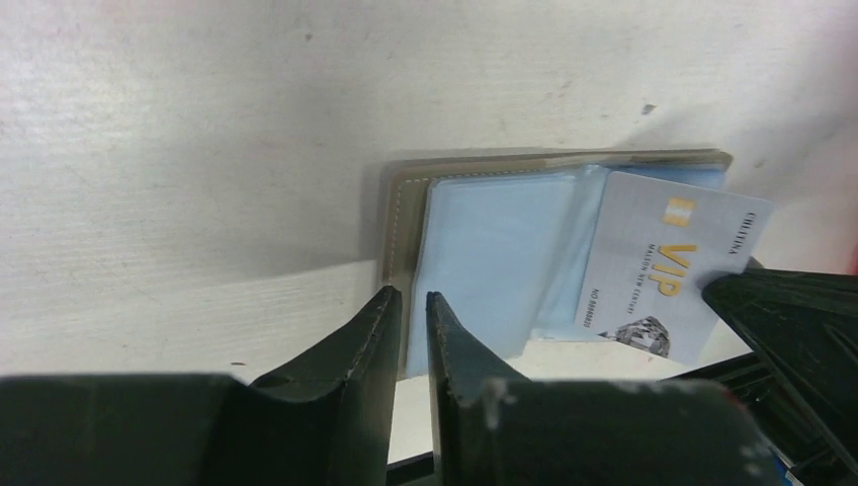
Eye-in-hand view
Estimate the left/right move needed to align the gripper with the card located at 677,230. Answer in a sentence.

Compared with the fingertips, the card located at 677,230 sits off to the side by 10.2 cm to the right.

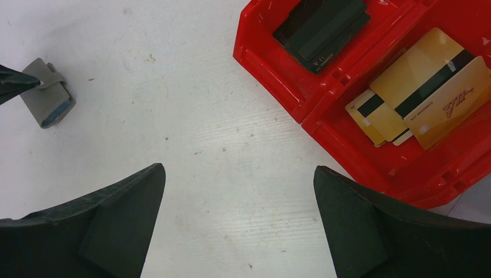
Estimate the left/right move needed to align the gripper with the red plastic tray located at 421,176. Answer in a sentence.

Compared with the fingertips, the red plastic tray located at 421,176 sits off to the side by 16.1 cm to the right.

